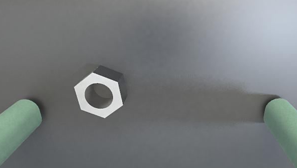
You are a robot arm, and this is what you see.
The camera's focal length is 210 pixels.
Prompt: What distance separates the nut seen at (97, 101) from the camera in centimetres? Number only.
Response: 10.2

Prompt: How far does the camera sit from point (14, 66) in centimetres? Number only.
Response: 10.6

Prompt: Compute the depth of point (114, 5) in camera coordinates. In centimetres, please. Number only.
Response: 8.9

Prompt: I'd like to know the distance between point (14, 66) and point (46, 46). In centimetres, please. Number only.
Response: 2.0

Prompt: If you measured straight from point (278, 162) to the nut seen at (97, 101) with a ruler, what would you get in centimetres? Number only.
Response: 10.1

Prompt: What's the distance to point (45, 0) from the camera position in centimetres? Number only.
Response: 9.1

